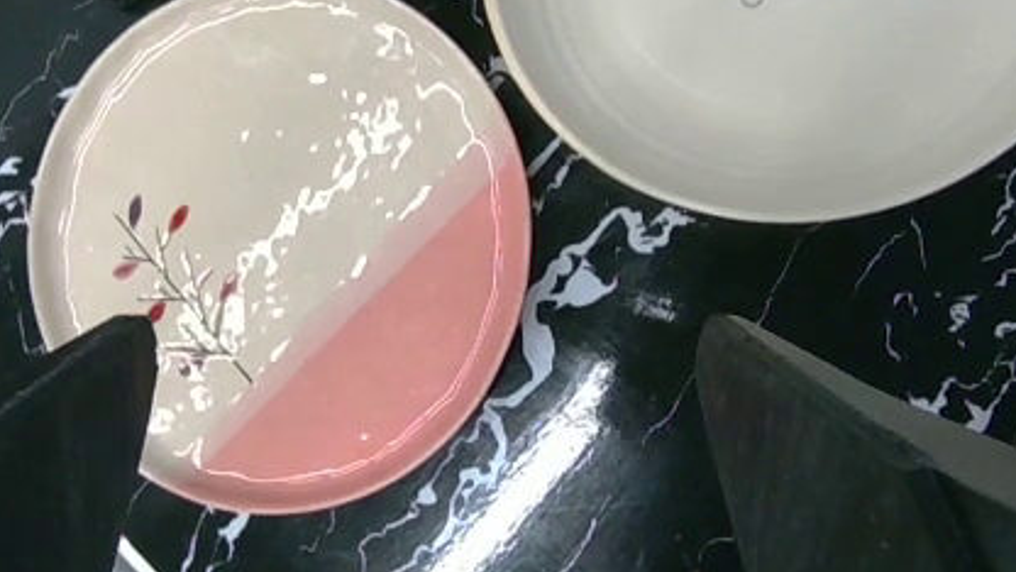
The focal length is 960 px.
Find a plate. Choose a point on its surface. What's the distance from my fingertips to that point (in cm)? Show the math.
Where the fingertips would meet: at (423, 340), depth ≈ 14.9 cm
Plate: at (282, 169), depth ≈ 37.7 cm
Forward = object depth - fingertip depth = 37.7 - 14.9 = 22.8 cm
Right of the fingertips ≈ -5.8 cm
Down from the fingertips ≈ -3.7 cm
Straight-line distance = √(forward² + right² + down²) = √(22.8² + (-5.8)² + (-3.7)²) = 23.8 cm
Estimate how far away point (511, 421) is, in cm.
35.4
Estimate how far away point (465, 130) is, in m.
0.355
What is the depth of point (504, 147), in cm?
34.7
